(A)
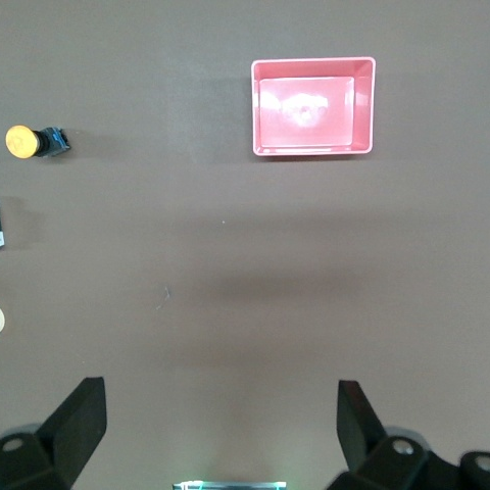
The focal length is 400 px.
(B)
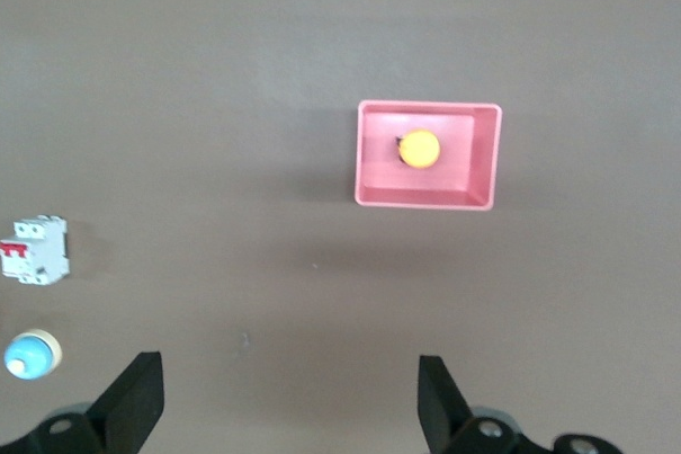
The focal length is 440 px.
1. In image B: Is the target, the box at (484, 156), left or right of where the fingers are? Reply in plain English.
Compared with the jaws, the box at (484, 156) is off to the right.
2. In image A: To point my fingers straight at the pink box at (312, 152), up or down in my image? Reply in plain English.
In the wrist camera image, pointing straight at the pink box at (312, 152) requires the gripper to move up.
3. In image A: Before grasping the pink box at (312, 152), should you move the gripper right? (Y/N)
Y
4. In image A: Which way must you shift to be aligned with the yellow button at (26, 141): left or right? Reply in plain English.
To line up with the yellow button at (26, 141), the gripper must shift left.
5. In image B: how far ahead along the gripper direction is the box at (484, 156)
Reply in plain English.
Counting only the direction the gripper points, the box at (484, 156) is ahead of the jaw tips by 31.9 centimetres.
